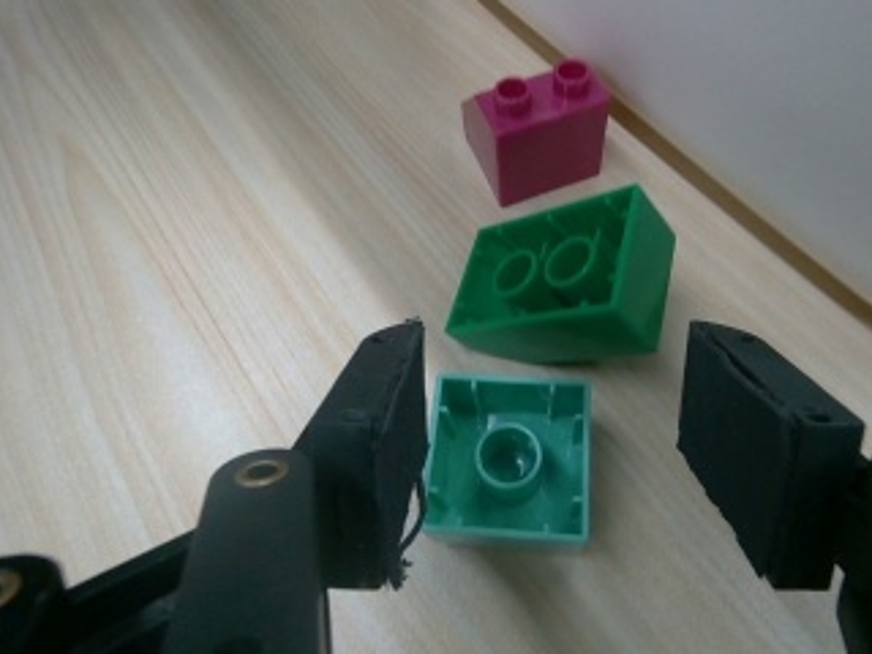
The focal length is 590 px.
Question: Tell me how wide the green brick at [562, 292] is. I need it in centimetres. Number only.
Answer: 5.0

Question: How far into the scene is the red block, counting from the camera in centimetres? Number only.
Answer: 14.7

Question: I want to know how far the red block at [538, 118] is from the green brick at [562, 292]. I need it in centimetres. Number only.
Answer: 4.8

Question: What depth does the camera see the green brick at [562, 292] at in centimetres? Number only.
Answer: 13.0

